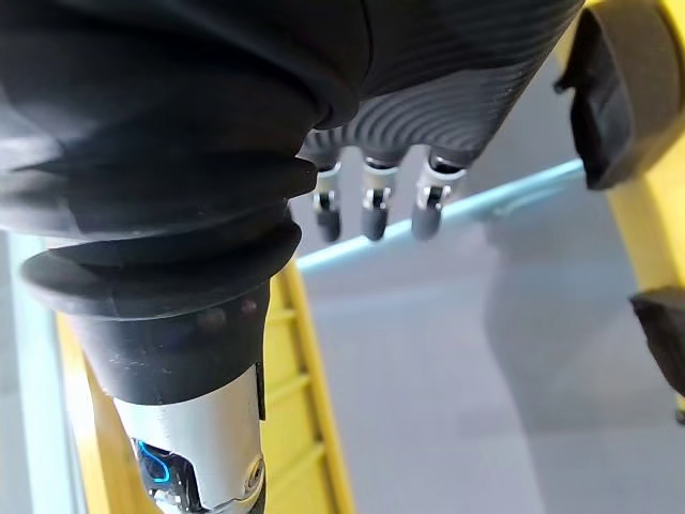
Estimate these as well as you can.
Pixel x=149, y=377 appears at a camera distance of 8 centimeters.
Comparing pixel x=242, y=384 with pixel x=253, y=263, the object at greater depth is pixel x=242, y=384.
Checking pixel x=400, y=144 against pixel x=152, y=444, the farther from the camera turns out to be pixel x=400, y=144.
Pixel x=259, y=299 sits 8 centimeters from the camera.
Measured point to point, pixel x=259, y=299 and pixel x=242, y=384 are 3 centimeters apart.
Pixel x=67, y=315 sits 7 centimeters from the camera.
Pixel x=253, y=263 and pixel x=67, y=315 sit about 4 centimeters from each other.
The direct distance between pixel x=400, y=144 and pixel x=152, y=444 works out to 12 centimeters.
